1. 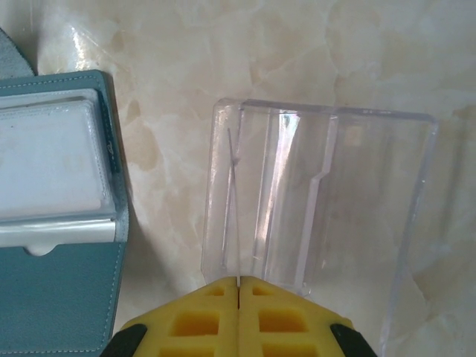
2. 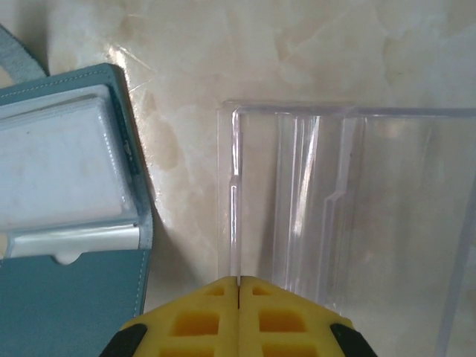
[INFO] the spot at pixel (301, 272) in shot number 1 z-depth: 17.5 cm
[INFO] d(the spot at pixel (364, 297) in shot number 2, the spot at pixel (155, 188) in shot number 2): 12.4 cm
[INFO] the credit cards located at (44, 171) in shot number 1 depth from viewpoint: 16.2 cm
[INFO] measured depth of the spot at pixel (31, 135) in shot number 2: 15.1 cm
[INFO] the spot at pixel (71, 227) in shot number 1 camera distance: 17.3 cm
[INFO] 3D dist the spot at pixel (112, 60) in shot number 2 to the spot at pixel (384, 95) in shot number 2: 13.0 cm
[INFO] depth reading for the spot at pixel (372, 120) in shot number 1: 15.5 cm
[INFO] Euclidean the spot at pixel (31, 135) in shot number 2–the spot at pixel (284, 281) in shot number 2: 15.4 cm
